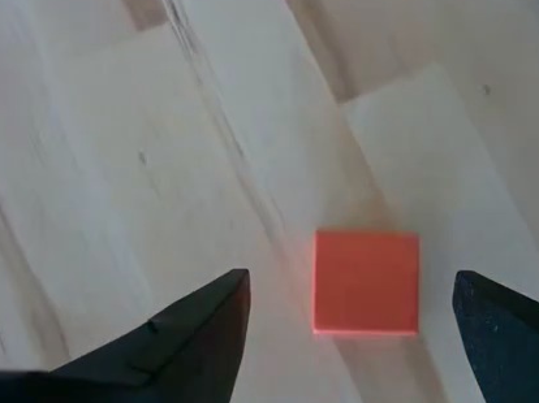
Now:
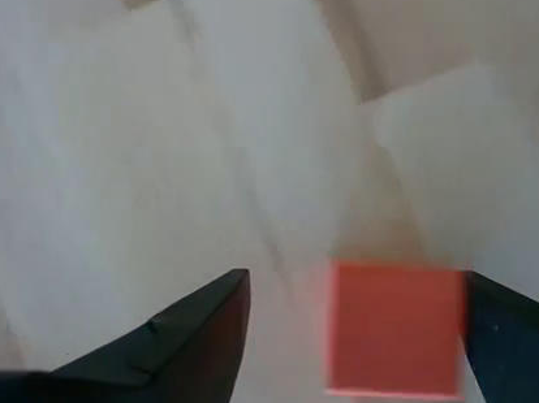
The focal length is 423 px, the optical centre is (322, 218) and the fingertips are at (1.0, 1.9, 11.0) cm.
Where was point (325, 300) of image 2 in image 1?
[311, 265]
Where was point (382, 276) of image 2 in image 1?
[352, 237]
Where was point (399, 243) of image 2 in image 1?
[368, 212]
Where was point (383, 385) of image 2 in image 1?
[358, 326]
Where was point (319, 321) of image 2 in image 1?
[306, 283]
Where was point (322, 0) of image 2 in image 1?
[301, 19]
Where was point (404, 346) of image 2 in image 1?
[372, 292]
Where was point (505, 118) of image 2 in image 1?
[456, 112]
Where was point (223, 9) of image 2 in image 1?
[219, 30]
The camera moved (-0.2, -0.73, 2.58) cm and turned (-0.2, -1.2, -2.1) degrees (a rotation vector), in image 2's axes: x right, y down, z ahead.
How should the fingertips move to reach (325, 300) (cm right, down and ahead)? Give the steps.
Same point in image 1: (311, 265)
Lens distortion: small
Corrected for the turn = (311, 265) rotated by (0.2, 1.2, 2.1) degrees = (318, 263)
Parallax in y = 263 − 300 = -37 px
Pixels from centre = 263 − 218 = 45 px
Depth = (focal length × move down − pixels from centre × move ahead) / parallax = (423 × (-0.73) − 45 × 2.58) / (-37) = (-308.79 − 116.1) / (-37) = -424.89 / (-37) = 11.5 cm
Right of the camera = (x − centre x) × depth / focal length = (325 − 322) × 11.5 / 423 = 0.1 cm
Down from the camera = (y − centre y) × depth / focal length = (300 − 218) × 11.5 / 423 = 2.2 cm
From the fingertips = (right, down, depth) − fingertips = (0.1, 2.2, 11.5) − (1.0, 1.9, 11.0) = (-0.9, 0.3, 0.5) cm
Is that point where the fingertips would close? yes
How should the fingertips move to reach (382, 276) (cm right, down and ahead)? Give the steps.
Same point in image 1: (352, 237)
Lens distortion: small
Corrected for the turn = (352, 237) rotated by (0.2, 1.2, 2.1) degrees = (360, 237)
Parallax in y = 237 − 276 = -39 px
Pixels from centre = 237 − 218 = 19 px
Depth = (focal length × move down − pixels from centre × move ahead) / parallax = (423 × (-0.73) − 19 × 2.58) / (-39) = (-308.79 − 49.02) / (-39) = -357.81 / (-39) = 9.2 cm
Right of the camera = (x − centre x) × depth / focal length = (382 − 322) × 9.2 / 423 = 1.3 cm
Down from the camera = (y − centre y) × depth / focal length = (276 − 218) × 9.2 / 423 = 1.3 cm
From the fingertips = (right, down, depth) − fingertips = (1.3, 1.3, 9.2) − (1.0, 1.9, 11.0) = (0.3, -0.6, -1.8) cm
Is that point where the fingertips would close? maybe
